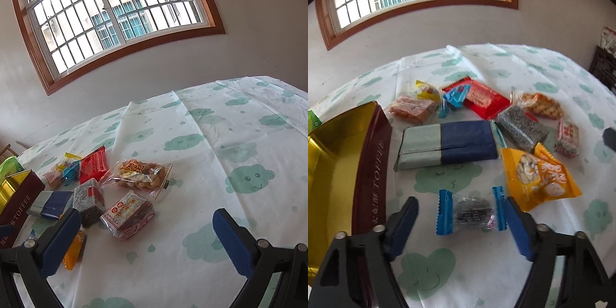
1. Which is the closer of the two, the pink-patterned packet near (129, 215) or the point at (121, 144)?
The pink-patterned packet near (129, 215)
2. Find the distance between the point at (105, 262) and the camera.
13.4 cm
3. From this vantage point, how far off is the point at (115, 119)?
49.4 cm
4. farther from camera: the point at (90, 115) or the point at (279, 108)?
The point at (90, 115)
